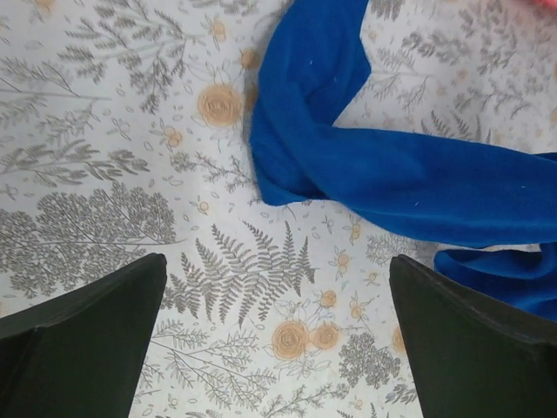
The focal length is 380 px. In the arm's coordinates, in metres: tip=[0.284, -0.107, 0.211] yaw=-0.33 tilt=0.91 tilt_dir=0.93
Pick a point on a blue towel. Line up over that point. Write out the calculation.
Blue towel: pixel (454, 192)
Spot straight below the gripper: (195, 229)
Gap right in the image ≈ 0.193 m
Gap up in the image ≈ 0.034 m
Image right, in the arm's axes = (cos(yaw), sin(yaw)) = (cos(-0.33), sin(-0.33)) = (0.946, -0.324)
Image up, in the arm's axes = (-sin(yaw), cos(yaw)) = (0.324, 0.946)
Move = gap right × image right + gap up × image up = 0.193 × (0.946, -0.324) + 0.034 × (0.324, 0.946) = (0.194, -0.030) m
Target = tip + move = (0.284, -0.107) + (0.194, -0.030) = (0.478, -0.137) m
Length of the move = √(0.194² + (-0.030)²) = 0.196 m
Lined up already (within 0.02 m)? 0.196 ≥ 0.02, so no
